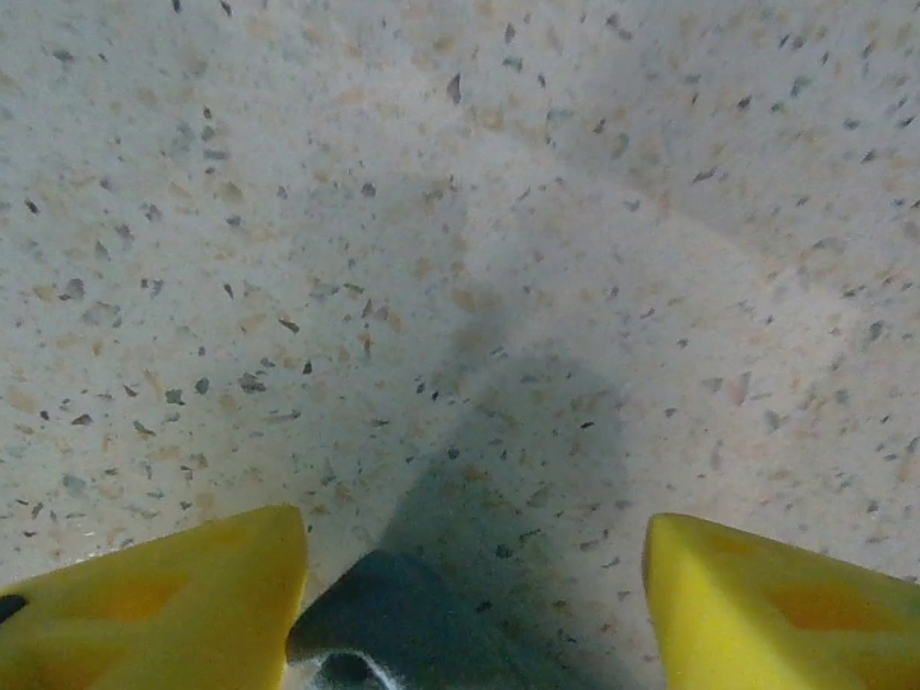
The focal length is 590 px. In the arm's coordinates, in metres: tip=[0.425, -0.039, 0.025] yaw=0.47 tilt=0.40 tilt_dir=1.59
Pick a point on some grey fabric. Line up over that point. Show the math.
Grey fabric: pixel (390, 622)
Going straight down, the gripper lands at: (461, 512)
Offset right in the picture ≈ -0.013 m
Offset up in the picture ≈ -0.006 m
Picture right, in the arm's axes = (cos(yaw), sin(yaw)) = (cos(0.47), sin(0.47)) = (0.892, 0.453)
Picture up, in the arm's axes = (-sin(yaw), cos(yaw)) = (-0.453, 0.892)
Move = offset right * picture right + offset up * picture up = -0.013 * (0.892, 0.453) + (-0.006) * (-0.453, 0.892) = (-0.009, -0.011) m
New position = tip + move = (0.425, -0.039) + (-0.009, -0.011) = (0.416, -0.050) m
Distance to move = sqrt((-0.009)^2 + (-0.011)^2) = 0.014 m
Lined up already (within 0.02 m)? 0.014 < 0.02, so yes
